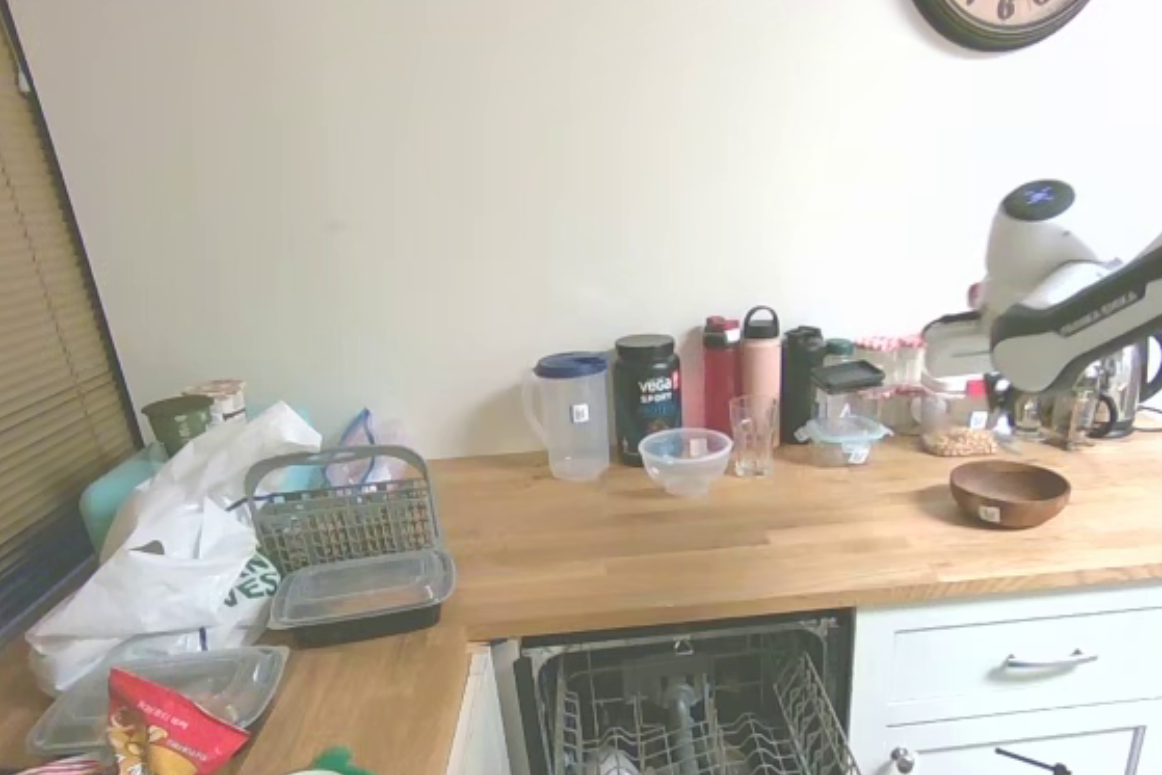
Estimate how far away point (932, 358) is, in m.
0.992
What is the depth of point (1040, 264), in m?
0.826
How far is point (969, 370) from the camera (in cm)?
100.7
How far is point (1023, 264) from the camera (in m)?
0.829
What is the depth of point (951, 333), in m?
0.965
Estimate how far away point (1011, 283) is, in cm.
85.3
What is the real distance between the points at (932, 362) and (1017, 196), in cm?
22.8
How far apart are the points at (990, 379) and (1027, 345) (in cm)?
26.1
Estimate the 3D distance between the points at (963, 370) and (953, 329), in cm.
6.6
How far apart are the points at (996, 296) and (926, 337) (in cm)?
11.0
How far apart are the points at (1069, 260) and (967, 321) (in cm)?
15.1
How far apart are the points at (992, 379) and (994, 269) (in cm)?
21.0
